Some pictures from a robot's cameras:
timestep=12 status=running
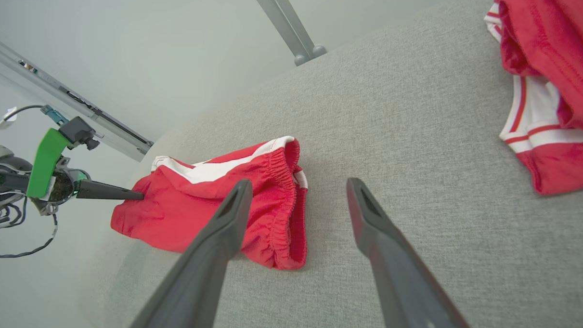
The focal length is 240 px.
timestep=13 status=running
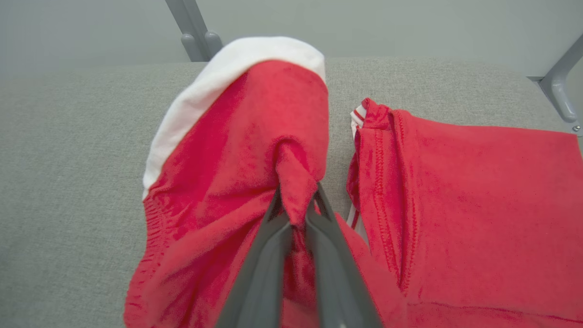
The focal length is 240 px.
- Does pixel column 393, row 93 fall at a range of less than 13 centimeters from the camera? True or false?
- False
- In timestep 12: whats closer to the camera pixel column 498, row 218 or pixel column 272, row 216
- Pixel column 498, row 218.
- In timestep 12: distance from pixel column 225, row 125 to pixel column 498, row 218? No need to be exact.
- It comes to 41 centimeters.
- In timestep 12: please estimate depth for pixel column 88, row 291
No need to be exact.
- Roughly 46 centimeters from the viewpoint.
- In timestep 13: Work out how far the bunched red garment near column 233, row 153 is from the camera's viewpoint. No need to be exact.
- Somewhere near 11 centimeters.
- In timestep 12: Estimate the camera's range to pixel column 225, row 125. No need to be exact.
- Maybe 45 centimeters.
